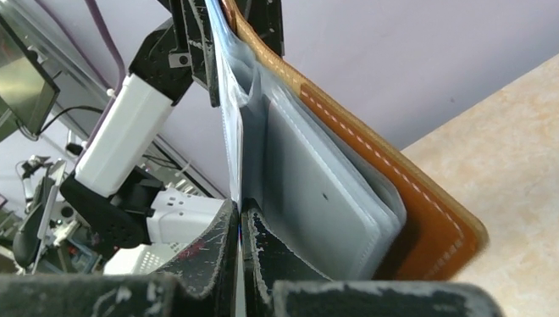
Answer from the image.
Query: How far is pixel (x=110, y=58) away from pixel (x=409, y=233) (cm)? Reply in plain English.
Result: Best guess: 71.2 cm.
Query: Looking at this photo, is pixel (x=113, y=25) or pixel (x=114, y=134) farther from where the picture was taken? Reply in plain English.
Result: It's pixel (x=113, y=25).
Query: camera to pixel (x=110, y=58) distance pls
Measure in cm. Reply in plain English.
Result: Estimated at 67.8 cm.
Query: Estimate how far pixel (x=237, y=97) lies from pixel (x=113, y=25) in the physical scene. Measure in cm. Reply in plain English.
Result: My estimate is 63.6 cm.
